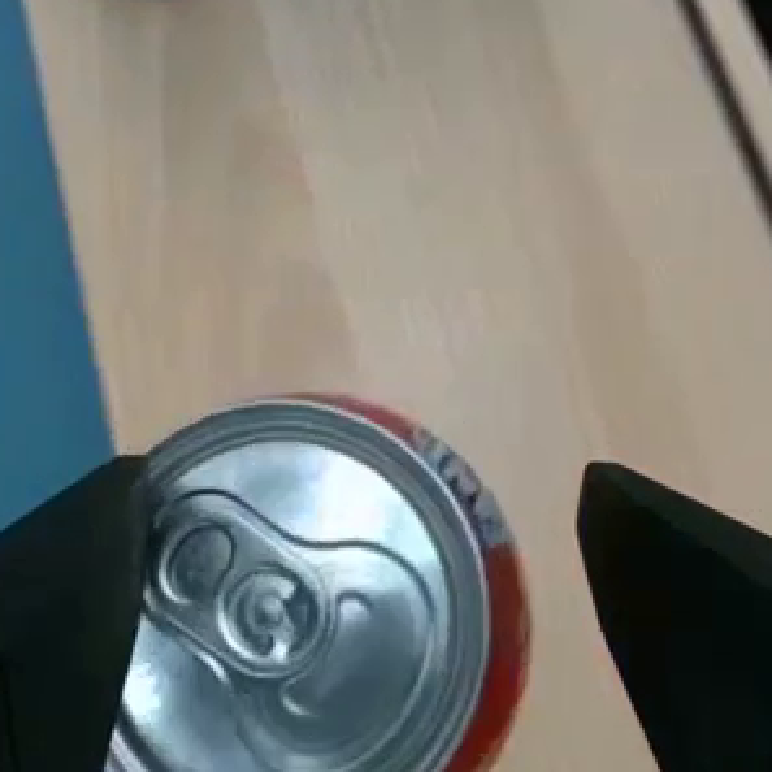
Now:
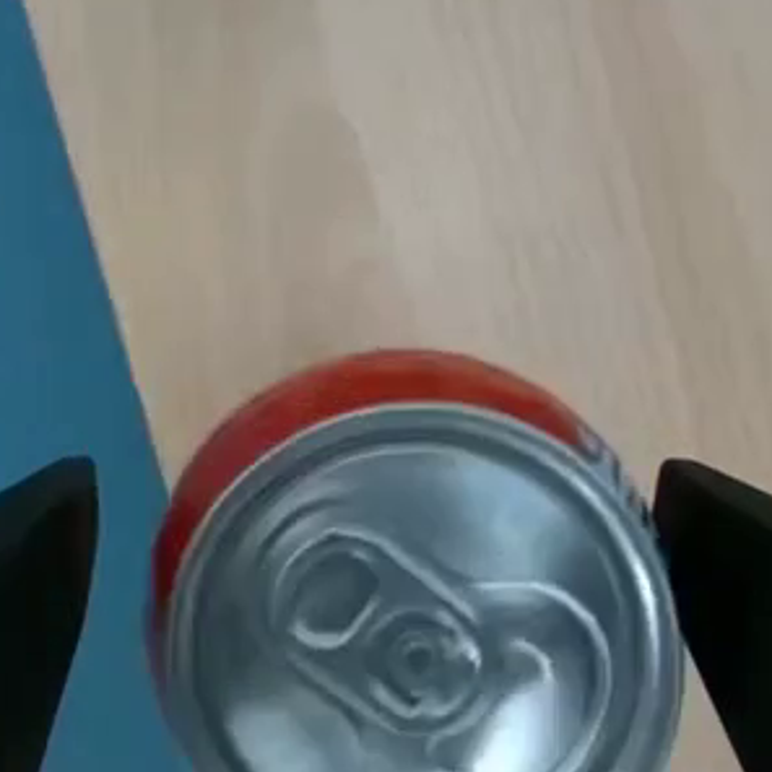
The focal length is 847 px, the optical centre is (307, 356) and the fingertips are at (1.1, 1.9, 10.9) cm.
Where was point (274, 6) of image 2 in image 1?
[269, 180]
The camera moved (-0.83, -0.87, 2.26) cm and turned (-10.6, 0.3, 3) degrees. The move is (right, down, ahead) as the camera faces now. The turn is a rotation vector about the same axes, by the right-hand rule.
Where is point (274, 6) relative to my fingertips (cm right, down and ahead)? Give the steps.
Match in image 1: (269, 180)
Lens distortion: small
Corrected for the turn = (269, 180) rotated by (10.6, -0.3, -3) degrees = (248, 11)
Disparity in x = 248 - 274 = -26 px
Pixels from centre = 248 - 307 = -59 px
Depth = (focal length * move right - pixels from centre * move ahead) / disparity = (847 * (-0.83) - (-59) * 2.26) / (-26) = (-703.01 - (-133.34)) / (-26) = -569.67 / (-26) = 21.9 cm
Right of the camera = (x - centre x) * depth / focal length = (274 - 307) * 21.9 / 847 = -0.9 cm
Down from the camera = (y - centre y) * depth / focal length = (6 - 356) * 21.9 / 847 = -9.0 cm
From the fingertips = (right, down, depth) - fingertips = (-0.9, -9.0, 21.9) - (1.1, 1.9, 10.9) = (-2.0, -10.9, 11.0) cm
Between the fingers? no
